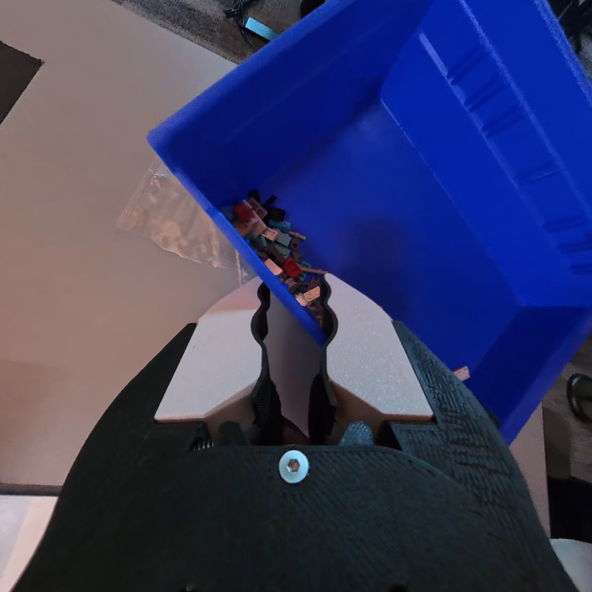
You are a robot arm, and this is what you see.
How far off is the blue plastic bin at pixel x=368, y=166 from whoever took this picture?
approx. 224 millimeters
distance from camera to the spot at pixel x=308, y=244?
approx. 209 millimeters
Any idea how far the spot at pixel x=104, y=256 is from the spot at pixel x=51, y=200?
approx. 57 millimeters
Of the pale table at pixel x=80, y=192 and the spot at pixel x=195, y=23, which lies nearer to the camera?
the pale table at pixel x=80, y=192
Can you tell how far the spot at pixel x=154, y=44 is from the camera?
approx. 243 millimeters
Depth estimate for the spot at pixel x=85, y=293, please.
approx. 182 millimeters
What is the distance between the camera and the spot at pixel x=18, y=105?
approx. 195 millimeters
Give the depth of the spot at pixel x=51, y=200 relative to the camera.
approx. 188 millimeters
